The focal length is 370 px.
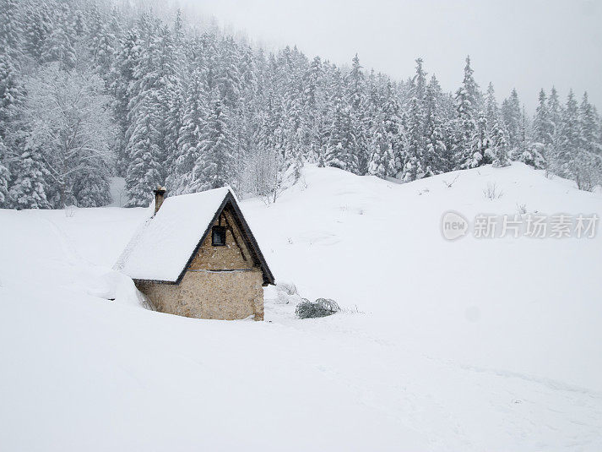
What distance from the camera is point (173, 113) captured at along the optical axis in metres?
42.7

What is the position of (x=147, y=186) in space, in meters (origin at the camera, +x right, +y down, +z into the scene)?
(-16.71, -4.29, 39.72)

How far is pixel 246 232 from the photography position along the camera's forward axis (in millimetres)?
14419

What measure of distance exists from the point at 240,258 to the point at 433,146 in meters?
40.3

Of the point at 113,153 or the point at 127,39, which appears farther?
the point at 127,39

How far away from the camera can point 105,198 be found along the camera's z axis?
42.0 metres

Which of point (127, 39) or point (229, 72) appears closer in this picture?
point (127, 39)

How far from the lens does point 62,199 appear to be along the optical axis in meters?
36.9

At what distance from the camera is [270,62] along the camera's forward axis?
2941 inches

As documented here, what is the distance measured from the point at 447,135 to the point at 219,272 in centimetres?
4616

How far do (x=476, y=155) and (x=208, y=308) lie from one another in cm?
3806

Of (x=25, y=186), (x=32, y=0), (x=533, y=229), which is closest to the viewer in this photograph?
(x=533, y=229)

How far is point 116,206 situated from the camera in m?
44.3

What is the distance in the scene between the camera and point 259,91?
66839 mm

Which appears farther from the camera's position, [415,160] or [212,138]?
[415,160]

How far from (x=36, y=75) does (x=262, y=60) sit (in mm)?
47673

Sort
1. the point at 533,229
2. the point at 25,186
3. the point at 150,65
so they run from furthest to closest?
the point at 150,65 → the point at 25,186 → the point at 533,229

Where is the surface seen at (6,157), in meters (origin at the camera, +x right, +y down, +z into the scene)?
(-28.79, -6.66, 35.39)

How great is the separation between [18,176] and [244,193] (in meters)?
22.6

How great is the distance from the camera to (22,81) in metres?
39.2

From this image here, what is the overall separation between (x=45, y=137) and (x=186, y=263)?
3234 centimetres

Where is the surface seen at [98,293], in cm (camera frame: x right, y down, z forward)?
(-573, 191, 1030)

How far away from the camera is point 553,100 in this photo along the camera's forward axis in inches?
2639
